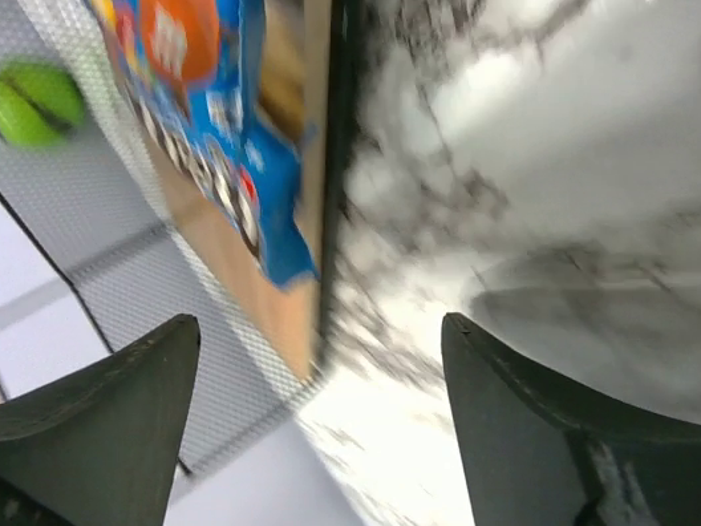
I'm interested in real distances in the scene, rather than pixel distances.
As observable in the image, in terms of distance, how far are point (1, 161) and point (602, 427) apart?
0.565 metres

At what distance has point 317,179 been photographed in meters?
0.160

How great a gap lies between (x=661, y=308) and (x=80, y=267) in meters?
0.512

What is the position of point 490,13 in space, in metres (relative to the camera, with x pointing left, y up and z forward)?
(-0.025, 0.045, 0.093)

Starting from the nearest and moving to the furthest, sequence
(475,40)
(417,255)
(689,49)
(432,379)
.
(689,49)
(475,40)
(417,255)
(432,379)

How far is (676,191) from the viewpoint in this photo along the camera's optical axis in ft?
0.278

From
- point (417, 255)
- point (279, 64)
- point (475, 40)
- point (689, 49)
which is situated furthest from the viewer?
point (417, 255)

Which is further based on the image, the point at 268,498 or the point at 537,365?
the point at 268,498

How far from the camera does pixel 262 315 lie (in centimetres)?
29.9

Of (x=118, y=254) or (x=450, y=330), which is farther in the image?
(x=118, y=254)

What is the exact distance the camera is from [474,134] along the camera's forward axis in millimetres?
113

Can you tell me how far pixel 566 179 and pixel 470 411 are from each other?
5.4cm

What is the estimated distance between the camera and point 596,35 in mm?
81

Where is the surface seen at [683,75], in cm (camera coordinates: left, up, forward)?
(-4.7, 2.7, 7.4)

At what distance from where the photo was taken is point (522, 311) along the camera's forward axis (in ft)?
0.437

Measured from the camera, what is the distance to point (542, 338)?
0.437ft

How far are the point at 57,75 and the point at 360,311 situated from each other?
0.392 metres

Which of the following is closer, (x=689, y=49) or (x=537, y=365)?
(x=689, y=49)

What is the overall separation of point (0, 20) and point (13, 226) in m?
0.207

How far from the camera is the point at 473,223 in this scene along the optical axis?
13.0cm

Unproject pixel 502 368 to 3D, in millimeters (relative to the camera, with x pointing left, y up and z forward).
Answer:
(-29, -20, 100)

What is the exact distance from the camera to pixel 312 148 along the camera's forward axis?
14.7 cm

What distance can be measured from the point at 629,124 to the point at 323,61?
0.070 m
